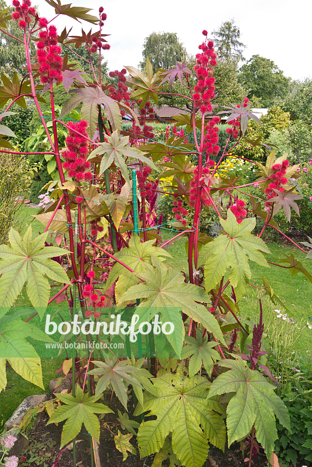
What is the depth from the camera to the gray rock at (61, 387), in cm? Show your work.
Opposite edges: (48, 386), (71, 384)
Real span across the line of sight: about 14.2 cm
Span in pixels = sqrt((71 - 48)^2 + (386 - 384)^2) = 23 px
Focal length: about 300 px
Distance = focal length * real span / span in pixels = 300 * 14.2 / 23 = 185.2 cm
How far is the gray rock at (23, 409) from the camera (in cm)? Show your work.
Opposite edges: (5, 429), (45, 394)
Real span across the line of sight: about 31.3 cm
Span in pixels = sqrt((45 - 5)^2 + (429 - 394)^2) = 53 px
Distance = focal length * real span / span in pixels = 300 * 31.3 / 53 = 177.2 cm
